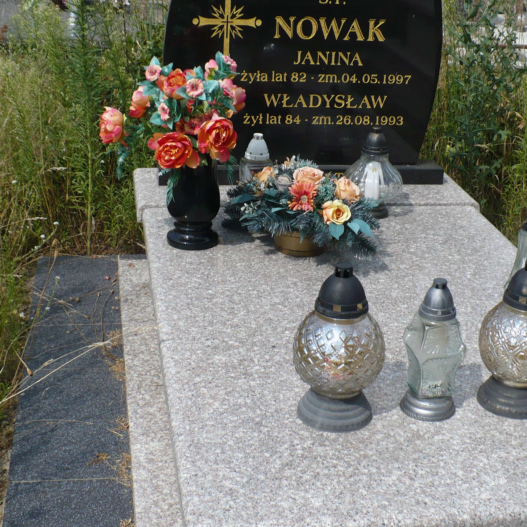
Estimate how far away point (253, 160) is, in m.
3.070
